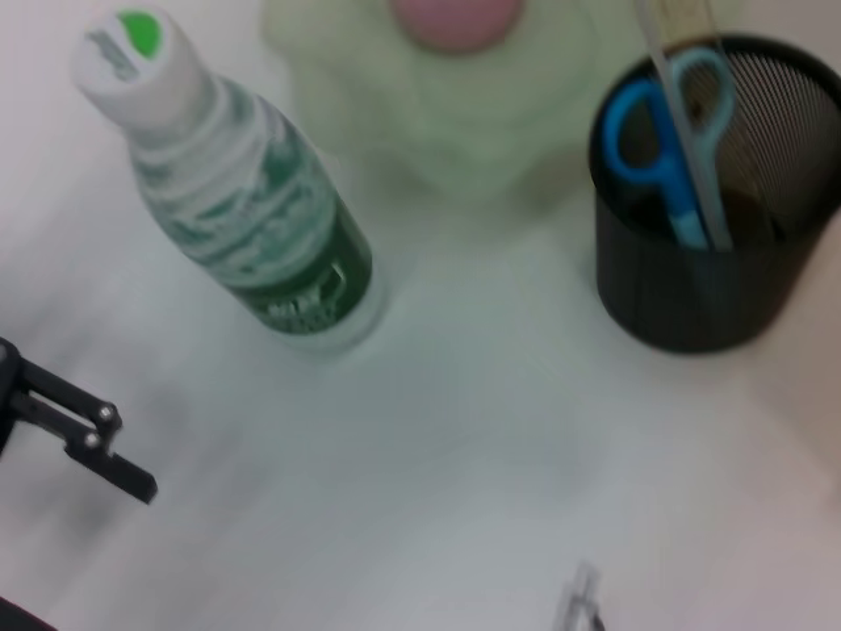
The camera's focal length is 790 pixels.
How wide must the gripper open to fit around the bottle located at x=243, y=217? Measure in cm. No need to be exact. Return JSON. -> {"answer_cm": 6}
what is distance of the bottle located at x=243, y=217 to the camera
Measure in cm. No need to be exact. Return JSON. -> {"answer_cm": 26}
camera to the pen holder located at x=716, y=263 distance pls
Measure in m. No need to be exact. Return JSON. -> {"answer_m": 0.26}
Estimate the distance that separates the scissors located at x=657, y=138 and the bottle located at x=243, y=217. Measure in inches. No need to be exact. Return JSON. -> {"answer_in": 6}
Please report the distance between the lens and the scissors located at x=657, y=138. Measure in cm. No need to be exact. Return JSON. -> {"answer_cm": 28}
